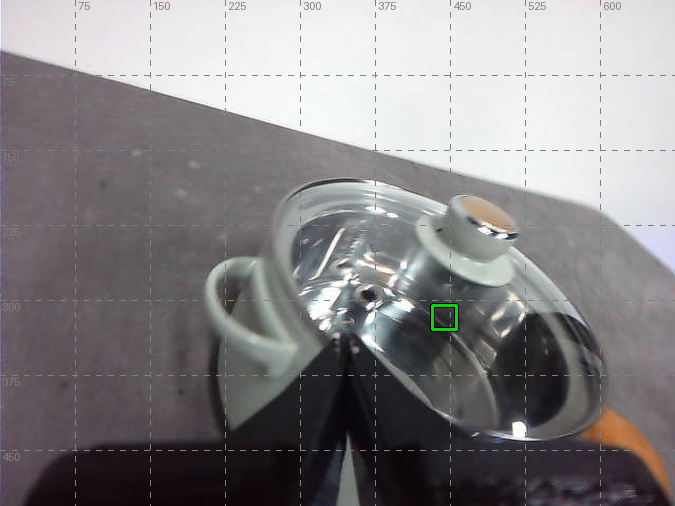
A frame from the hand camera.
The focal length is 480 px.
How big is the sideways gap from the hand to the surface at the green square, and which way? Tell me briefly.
It comes to 8.8 centimeters right.
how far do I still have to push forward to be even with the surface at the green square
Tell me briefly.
Roughly 26.2 centimeters.
